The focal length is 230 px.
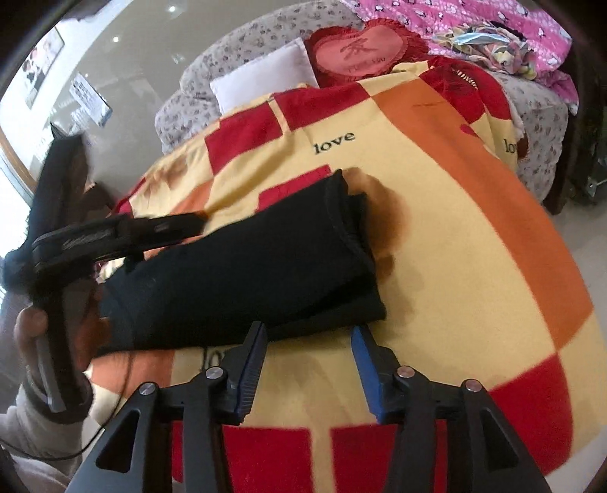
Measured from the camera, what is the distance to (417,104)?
219 mm

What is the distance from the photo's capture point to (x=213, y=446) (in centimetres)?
4.3

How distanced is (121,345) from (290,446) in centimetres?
24.5

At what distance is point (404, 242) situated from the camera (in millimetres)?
148

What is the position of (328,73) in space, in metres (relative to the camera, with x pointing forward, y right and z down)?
(0.619, 0.085, -0.705)

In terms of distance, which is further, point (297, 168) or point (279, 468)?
point (297, 168)

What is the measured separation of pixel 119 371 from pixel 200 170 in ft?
1.083

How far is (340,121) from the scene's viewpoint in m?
0.270

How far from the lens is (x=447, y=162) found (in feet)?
0.529

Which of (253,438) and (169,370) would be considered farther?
(169,370)

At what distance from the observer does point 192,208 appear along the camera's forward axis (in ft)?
1.032

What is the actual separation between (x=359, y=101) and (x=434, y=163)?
174 millimetres

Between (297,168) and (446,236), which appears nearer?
(446,236)

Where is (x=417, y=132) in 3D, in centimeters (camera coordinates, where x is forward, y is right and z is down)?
(20.1, 12.2, -14.8)

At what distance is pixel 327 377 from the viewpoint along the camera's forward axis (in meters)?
0.125

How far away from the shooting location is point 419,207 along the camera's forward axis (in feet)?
0.512

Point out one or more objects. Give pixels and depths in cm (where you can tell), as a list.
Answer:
- white pillow [266, 76]: 61.5 cm
- black pants [243, 266]
- red heart-shaped cushion [360, 49]
- checked blanket [455, 212]: 13.6 cm

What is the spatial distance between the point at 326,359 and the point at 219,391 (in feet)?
0.253
